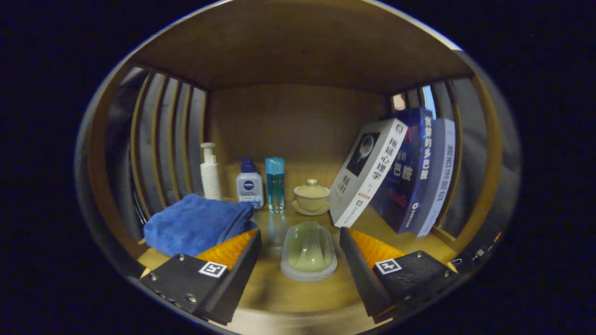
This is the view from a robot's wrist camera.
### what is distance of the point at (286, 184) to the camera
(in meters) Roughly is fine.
approx. 0.40 m

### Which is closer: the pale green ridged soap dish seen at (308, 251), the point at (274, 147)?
the pale green ridged soap dish seen at (308, 251)

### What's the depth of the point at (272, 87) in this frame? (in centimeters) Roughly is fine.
approx. 34 cm

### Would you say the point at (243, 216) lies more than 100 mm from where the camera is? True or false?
true

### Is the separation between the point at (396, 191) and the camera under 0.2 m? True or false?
false

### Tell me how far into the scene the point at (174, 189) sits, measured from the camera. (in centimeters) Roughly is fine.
approx. 23 cm

